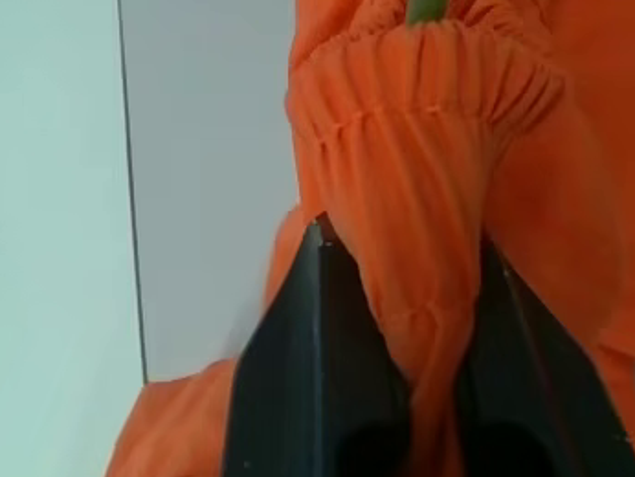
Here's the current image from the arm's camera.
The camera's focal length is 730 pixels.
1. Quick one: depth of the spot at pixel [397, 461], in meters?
about 0.065 metres
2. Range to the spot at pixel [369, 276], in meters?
about 0.068 metres
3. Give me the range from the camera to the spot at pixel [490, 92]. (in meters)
about 0.072 metres
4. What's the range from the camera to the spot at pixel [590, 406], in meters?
about 0.066 metres
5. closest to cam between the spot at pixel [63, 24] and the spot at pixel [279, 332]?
the spot at pixel [279, 332]
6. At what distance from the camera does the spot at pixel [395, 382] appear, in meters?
about 0.066 metres
